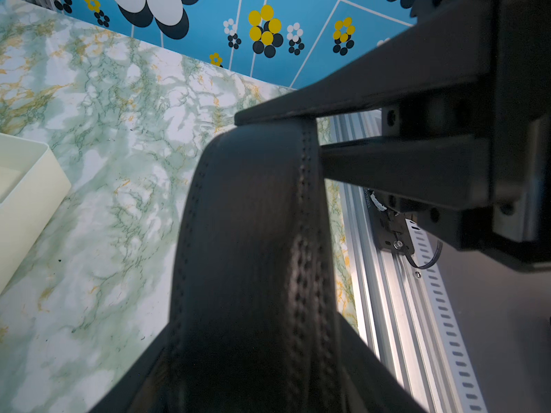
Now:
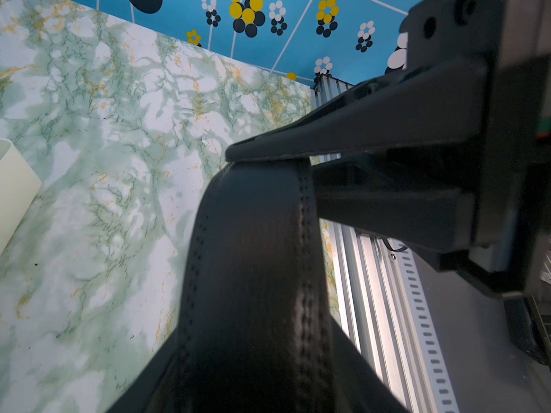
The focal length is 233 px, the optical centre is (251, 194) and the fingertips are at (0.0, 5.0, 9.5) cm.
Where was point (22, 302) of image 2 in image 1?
[44, 296]
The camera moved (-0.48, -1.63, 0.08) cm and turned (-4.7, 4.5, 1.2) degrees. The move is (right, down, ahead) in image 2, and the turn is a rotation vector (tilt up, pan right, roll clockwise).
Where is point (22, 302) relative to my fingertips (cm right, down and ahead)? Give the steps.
In image 1: (44, 296)
Lens distortion: small
Corrected for the turn = (44, 296) rotated by (4.7, -4.5, -1.2) degrees = (19, 285)
Disparity in y = 285 - 302 = -17 px
Pixels from centre = 285 - 194 = 91 px
Depth = (focal length × move down - pixels from centre × move ahead) / disparity = (233 × (-1.63) - 91 × 0.08) / (-17) = (-379.79 - 7.28) / (-17) = -387.07 / (-17) = 22.8 cm
Right of the camera ≈ -22.5 cm
Down from the camera ≈ 10.0 cm
Offset = (right, down, depth) - fingertips = (-22.5, 10.0, 22.8) - (0.0, 5.0, 9.5) = (-22.5, 5.0, 13.3) cm
If I closed now, would that point be between the fingertips? no
